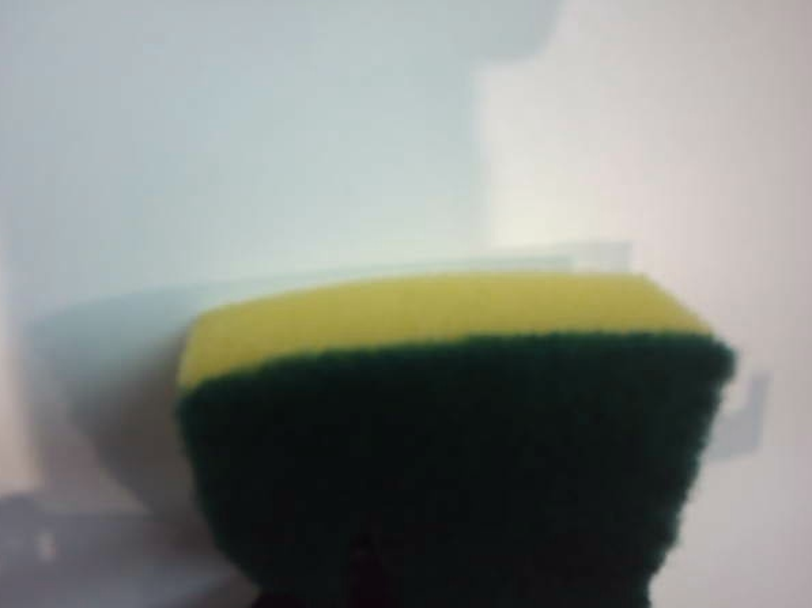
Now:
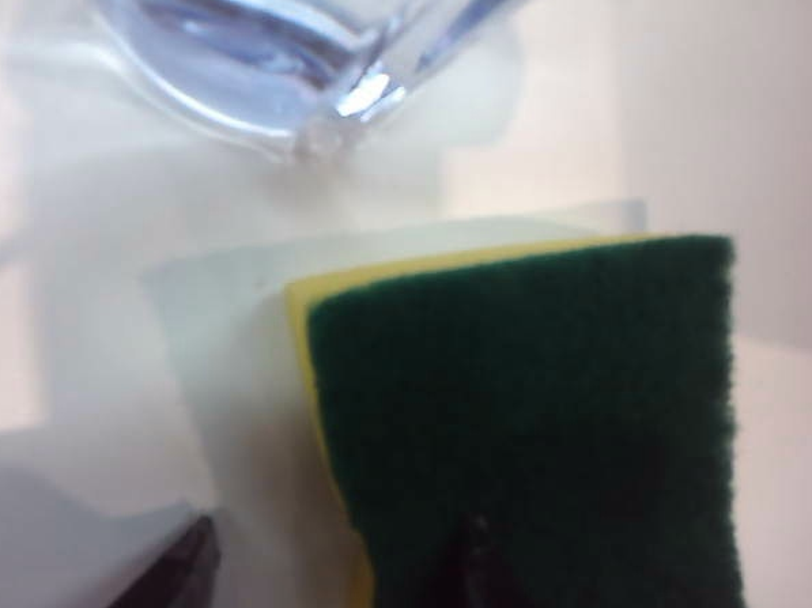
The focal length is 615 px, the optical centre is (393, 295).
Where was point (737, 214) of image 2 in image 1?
out of view
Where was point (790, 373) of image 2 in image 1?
out of view
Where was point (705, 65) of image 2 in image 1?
out of view
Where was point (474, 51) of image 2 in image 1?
out of view
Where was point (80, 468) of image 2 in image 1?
out of view
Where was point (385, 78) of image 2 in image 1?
out of view
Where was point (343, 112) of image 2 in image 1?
out of view
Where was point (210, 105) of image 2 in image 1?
out of view
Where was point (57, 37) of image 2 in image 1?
out of view
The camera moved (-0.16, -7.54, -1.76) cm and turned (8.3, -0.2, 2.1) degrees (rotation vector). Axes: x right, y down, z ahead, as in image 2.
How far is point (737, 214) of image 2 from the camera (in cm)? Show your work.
Match in image 1: out of view, so can't triangulate
Depth ≈ 12.4 cm
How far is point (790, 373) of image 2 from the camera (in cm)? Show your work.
Match in image 1: out of view, so can't triangulate
Depth ≈ 13.0 cm
